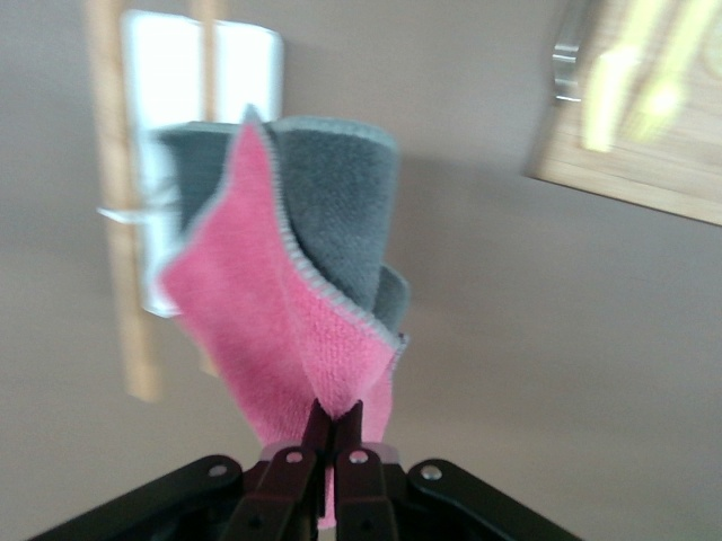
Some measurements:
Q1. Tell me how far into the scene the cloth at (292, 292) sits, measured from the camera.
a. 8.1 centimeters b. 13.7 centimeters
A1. b

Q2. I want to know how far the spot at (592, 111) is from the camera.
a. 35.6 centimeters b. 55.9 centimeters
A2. a

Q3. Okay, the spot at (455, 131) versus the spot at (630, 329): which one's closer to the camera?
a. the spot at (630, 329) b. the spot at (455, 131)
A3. b

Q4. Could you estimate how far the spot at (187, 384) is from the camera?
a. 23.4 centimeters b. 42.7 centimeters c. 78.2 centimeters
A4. b

